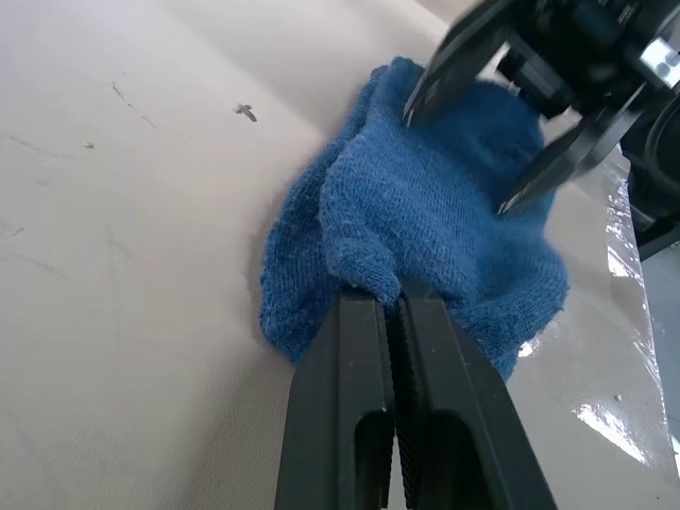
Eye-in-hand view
**Question:** The point at (504, 134) is it farther from camera than the point at (60, 55)?
[1] Yes
[2] No
**Answer:** [1]

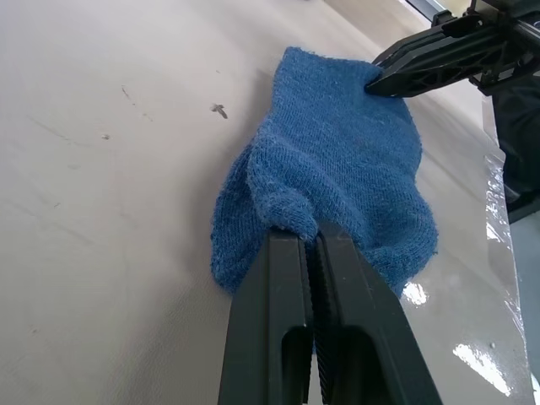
**Question:** The point at (328, 46) is it farther from camera than the point at (373, 138)?
[1] No
[2] Yes
**Answer:** [2]

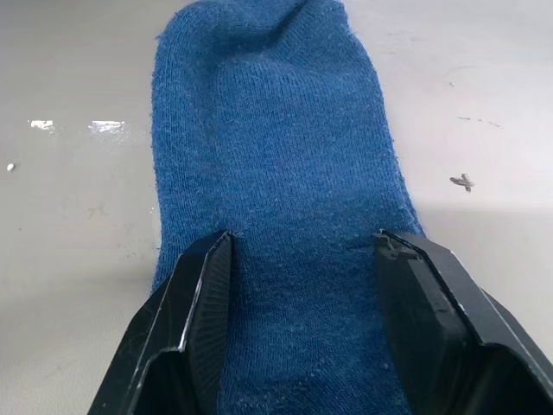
**Question:** The point at (252, 361) is it farther from camera than the point at (316, 137)?
[1] Yes
[2] No
**Answer:** [2]

